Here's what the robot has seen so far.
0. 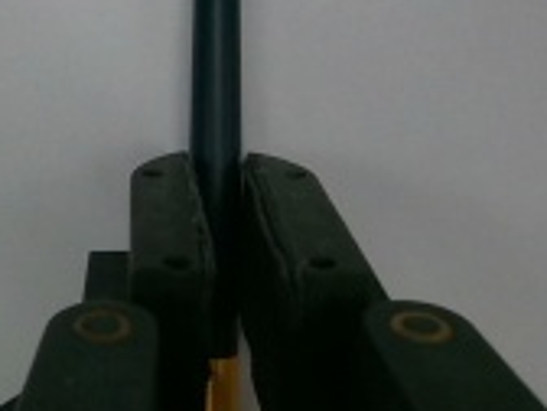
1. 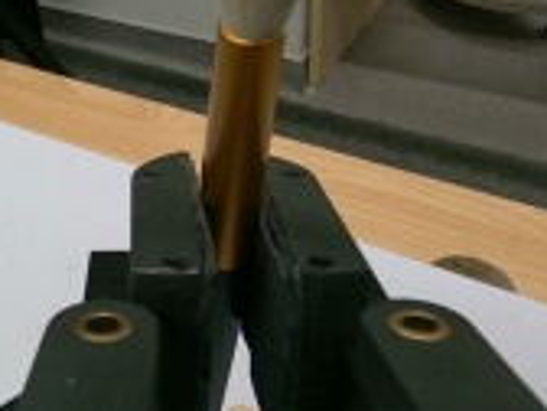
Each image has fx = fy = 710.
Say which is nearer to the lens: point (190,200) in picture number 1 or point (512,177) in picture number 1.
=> Point (190,200) in picture number 1
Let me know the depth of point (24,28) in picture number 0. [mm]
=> Around 105 millimetres
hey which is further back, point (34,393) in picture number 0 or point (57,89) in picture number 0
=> Point (57,89) in picture number 0
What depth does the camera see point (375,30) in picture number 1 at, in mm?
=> Around 1836 millimetres
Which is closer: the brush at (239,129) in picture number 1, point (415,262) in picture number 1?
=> The brush at (239,129) in picture number 1
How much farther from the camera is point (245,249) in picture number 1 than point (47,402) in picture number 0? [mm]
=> 38 millimetres
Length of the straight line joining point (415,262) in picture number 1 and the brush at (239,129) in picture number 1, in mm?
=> Around 325 millimetres
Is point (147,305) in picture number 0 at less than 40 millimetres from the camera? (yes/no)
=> No
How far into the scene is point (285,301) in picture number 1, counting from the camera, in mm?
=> Around 82 millimetres
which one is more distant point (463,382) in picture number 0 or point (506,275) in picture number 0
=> Point (506,275) in picture number 0
